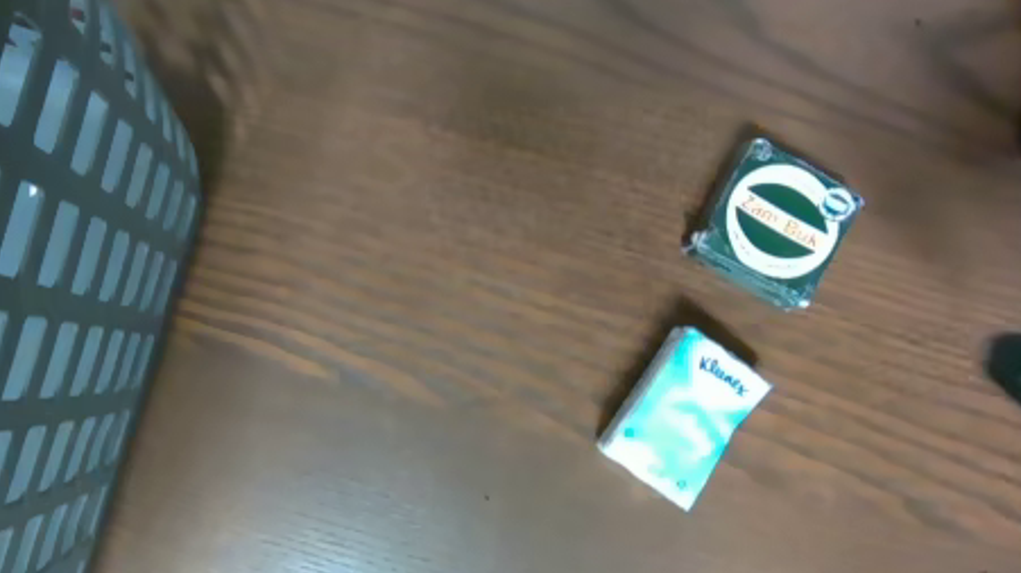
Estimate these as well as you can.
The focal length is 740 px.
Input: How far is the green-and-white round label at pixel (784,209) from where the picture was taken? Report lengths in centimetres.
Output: 35.9
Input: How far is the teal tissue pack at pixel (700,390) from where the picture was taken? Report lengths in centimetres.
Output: 34.8
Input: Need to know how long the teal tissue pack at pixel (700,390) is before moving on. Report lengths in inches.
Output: 2.9
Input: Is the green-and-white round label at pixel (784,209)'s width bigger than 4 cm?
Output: Yes.
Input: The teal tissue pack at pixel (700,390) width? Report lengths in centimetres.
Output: 4.9
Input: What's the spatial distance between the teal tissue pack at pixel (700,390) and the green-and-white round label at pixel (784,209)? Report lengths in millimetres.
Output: 101
